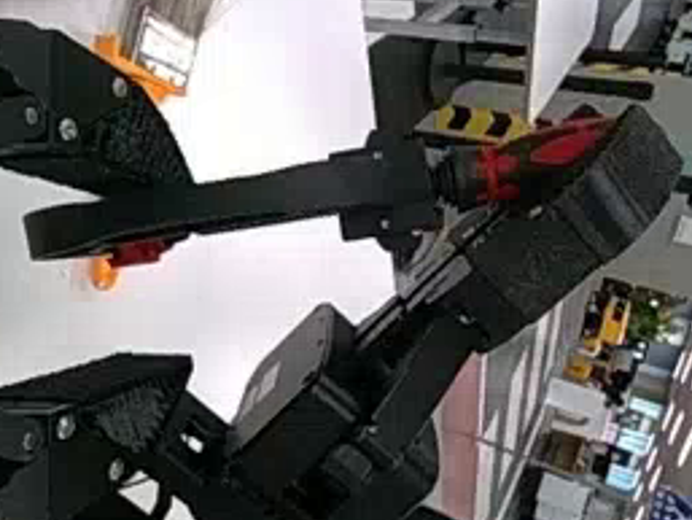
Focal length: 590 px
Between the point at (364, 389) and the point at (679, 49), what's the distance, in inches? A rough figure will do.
481 in.
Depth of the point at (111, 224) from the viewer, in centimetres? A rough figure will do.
19 cm.
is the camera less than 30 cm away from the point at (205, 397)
No.
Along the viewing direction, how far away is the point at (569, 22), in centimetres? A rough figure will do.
135 cm.
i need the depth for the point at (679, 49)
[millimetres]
10159 mm.
